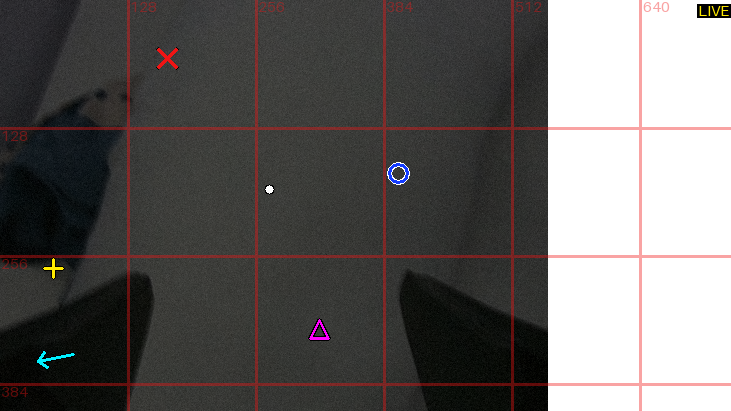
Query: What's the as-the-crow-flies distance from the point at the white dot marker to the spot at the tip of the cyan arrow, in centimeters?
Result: 23.5 centimetres
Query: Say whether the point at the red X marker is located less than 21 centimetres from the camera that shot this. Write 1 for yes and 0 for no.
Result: 0
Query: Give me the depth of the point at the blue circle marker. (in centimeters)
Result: 31.7 centimetres
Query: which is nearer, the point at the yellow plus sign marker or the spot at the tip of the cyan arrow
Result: the spot at the tip of the cyan arrow
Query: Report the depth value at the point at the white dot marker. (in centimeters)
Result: 30.8 centimetres
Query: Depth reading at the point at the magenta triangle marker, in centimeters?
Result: 30.0 centimetres
